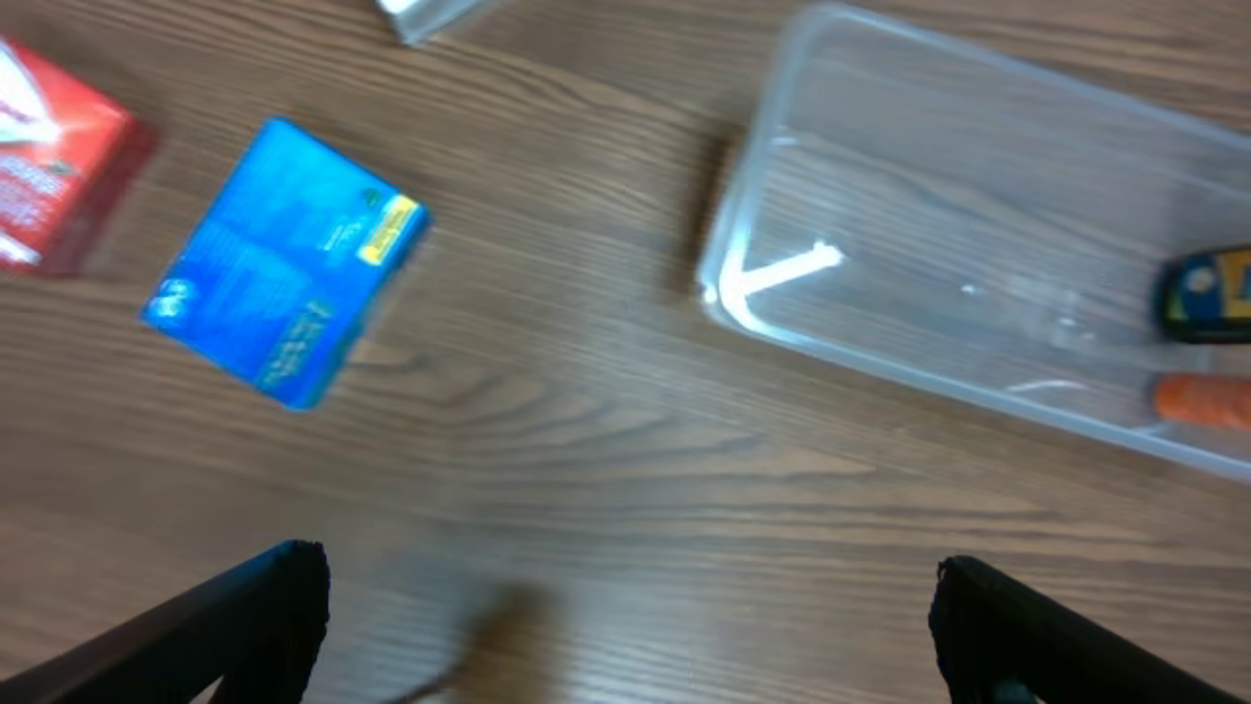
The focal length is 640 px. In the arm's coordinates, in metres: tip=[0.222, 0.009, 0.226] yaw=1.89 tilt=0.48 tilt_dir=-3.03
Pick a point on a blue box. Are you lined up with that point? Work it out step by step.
Blue box: pixel (309, 231)
Going straight down, the gripper lands at: (576, 423)
Error right in the image ≈ -0.124 m
Error up in the image ≈ 0.090 m
Image right, in the arm's axes = (cos(yaw), sin(yaw)) = (cos(1.89), sin(1.89)) = (-0.314, 0.949)
Image up, in the arm's axes = (-sin(yaw), cos(yaw)) = (-0.949, -0.314)
Move = error right · image right + error up · image up = -0.124 · (-0.314, 0.949) + 0.090 · (-0.949, -0.314) = (-0.046, -0.146) m
Target = tip + move = (0.222, 0.009) + (-0.046, -0.146) = (0.176, -0.137) m
Length of the move = √((-0.046)² + (-0.146)²) = 0.153 m
Lined up (within 0.02 m)? 0.153 ≥ 0.02, so no
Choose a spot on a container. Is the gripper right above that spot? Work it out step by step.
Container: pixel (966, 202)
Going straight down, the gripper lands at: (576, 423)
Error right in the image ≈ 0.214 m
Error up in the image ≈ 0.122 m
Image right, in the arm's axes = (cos(yaw), sin(yaw)) = (cos(1.89), sin(1.89)) = (-0.314, 0.949)
Image up, in the arm's axes = (-sin(yaw), cos(yaw)) = (-0.949, -0.314)
Move = error right · image right + error up · image up = 0.214 · (-0.314, 0.949) + 0.122 · (-0.949, -0.314) = (-0.183, 0.165) m
Target = tip + move = (0.222, 0.009) + (-0.183, 0.165) = (0.039, 0.174) m
Length of the move = √((-0.183)² + 0.165²) = 0.246 m
Lined up (within 0.02 m)? 0.246 ≥ 0.02, so no
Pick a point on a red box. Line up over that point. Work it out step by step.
Red box: pixel (75, 143)
Going straight down, the gripper lands at: (576, 423)
Error right in the image ≈ -0.225 m
Error up in the image ≈ 0.127 m
Image right, in the arm's axes = (cos(yaw), sin(yaw)) = (cos(1.89), sin(1.89)) = (-0.314, 0.949)
Image up, in the arm's axes = (-sin(yaw), cos(yaw)) = (-0.949, -0.314)
Move = error right · image right + error up · image up = -0.225 · (-0.314, 0.949) + 0.127 · (-0.949, -0.314) = (-0.050, -0.253) m
Target = tip + move = (0.222, 0.009) + (-0.050, -0.253) = (0.172, -0.244) m
Length of the move = √((-0.050)² + (-0.253)²) = 0.258 m
Lined up before moving (within 0.02 m)? 0.258 ≥ 0.02, so no
